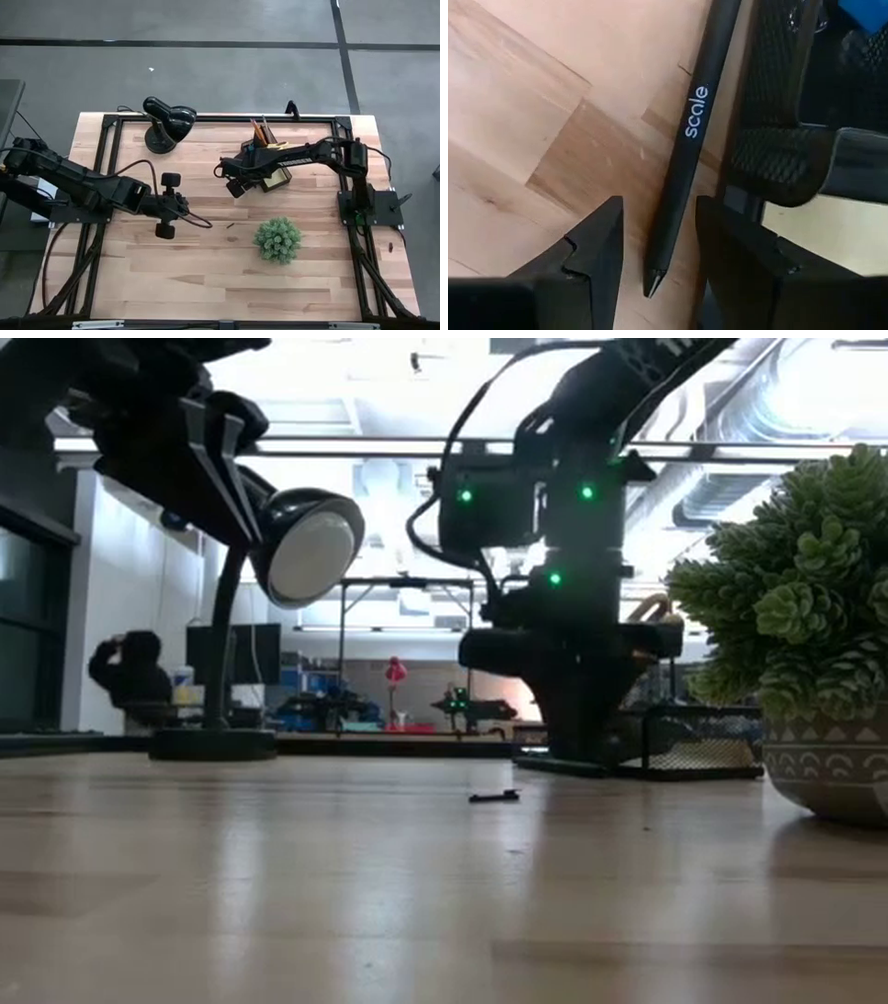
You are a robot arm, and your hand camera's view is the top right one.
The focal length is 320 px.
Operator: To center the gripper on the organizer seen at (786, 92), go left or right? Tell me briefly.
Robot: The lateral correction needed for the organizer seen at (786, 92) is to the right.
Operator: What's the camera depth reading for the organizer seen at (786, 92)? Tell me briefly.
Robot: The organizer seen at (786, 92) lies at roughly 97 millimetres from the camera.
